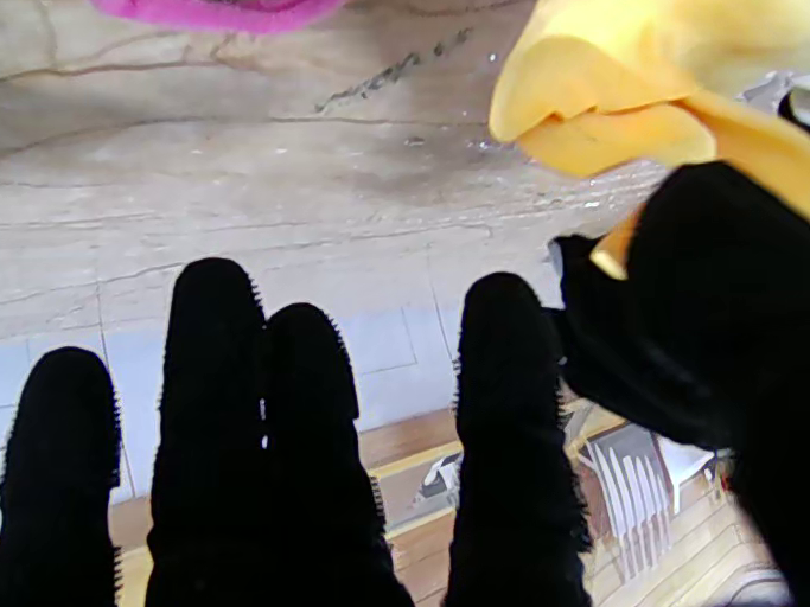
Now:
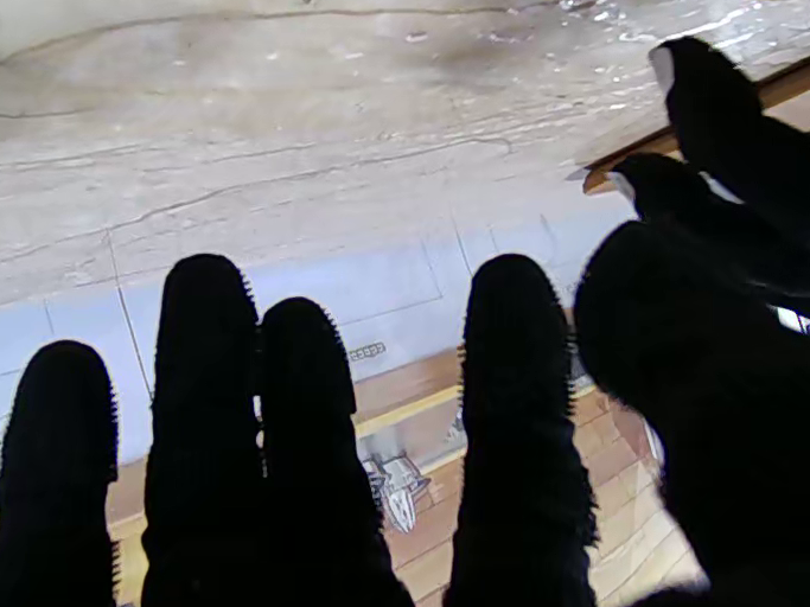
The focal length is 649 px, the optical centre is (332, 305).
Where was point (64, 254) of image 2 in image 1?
[56, 301]
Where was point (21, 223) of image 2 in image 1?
[22, 272]
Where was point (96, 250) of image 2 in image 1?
[88, 300]
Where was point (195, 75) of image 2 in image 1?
[209, 161]
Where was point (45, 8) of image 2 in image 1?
[86, 105]
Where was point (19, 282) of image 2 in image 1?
[7, 323]
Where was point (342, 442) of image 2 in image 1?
on the gripper
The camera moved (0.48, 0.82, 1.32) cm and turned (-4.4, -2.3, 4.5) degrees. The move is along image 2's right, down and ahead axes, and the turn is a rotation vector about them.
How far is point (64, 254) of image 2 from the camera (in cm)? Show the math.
Match in image 1: (56, 301)
Lens distortion: small
Without the rotation = (56, 301) rotated by (4.4, 2.3, -4.5) degrees = (84, 272)
Shift in x = 84 - 64 = 20 px
Pixels from centre = 84 - 332 = -248 px
Depth = (focal length * move right - pixels from centre * move ahead) / shift = (649 * 0.48 - (-248) * 1.32) / 20 = (311.52 - (-327.36)) / 20 = 638.88 / 20 = 31.9 cm
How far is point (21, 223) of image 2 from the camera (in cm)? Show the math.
Match in image 1: (22, 272)
Lens distortion: small
Without the rotation = (22, 272) rotated by (4.4, 2.3, -4.5) degrees = (48, 246)
Shift in x = 48 - 21 = 27 px
Pixels from centre = 48 - 332 = -284 px
Depth = (focal length * move right - pixels from centre * move ahead) / shift = (649 * 0.48 - (-284) * 1.32) / 27 = (311.52 - (-374.88)) / 27 = 686.4 / 27 = 25.4 cm
